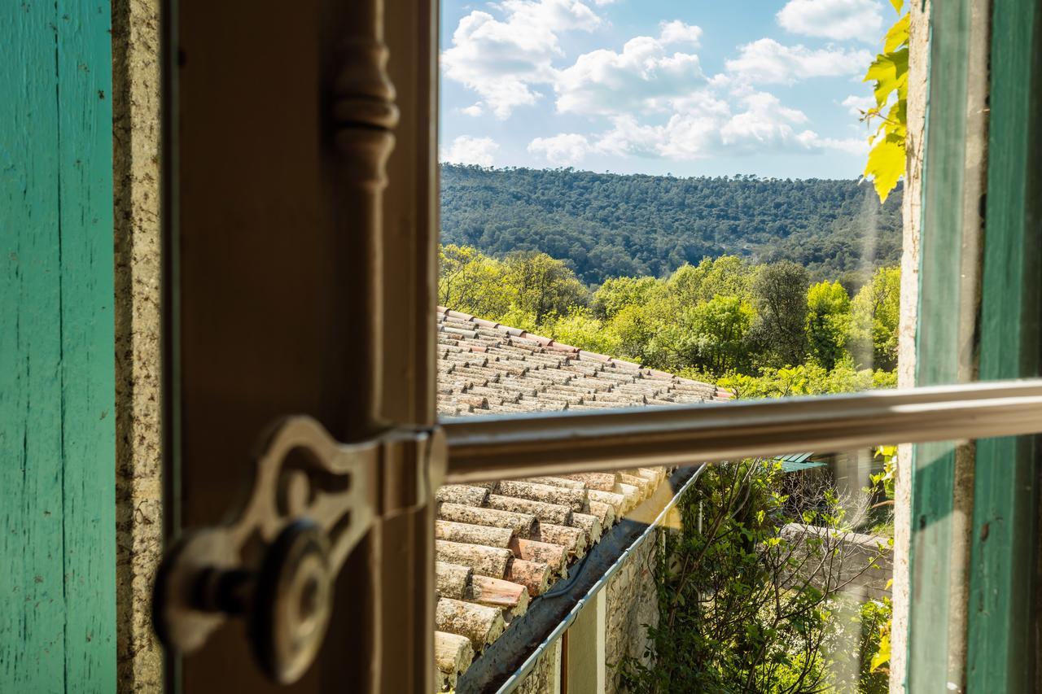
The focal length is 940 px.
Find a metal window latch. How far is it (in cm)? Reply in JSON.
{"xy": [292, 540], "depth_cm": 29.3}
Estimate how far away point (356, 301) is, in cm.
35.9
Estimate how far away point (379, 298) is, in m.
0.364
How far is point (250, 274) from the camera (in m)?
0.354
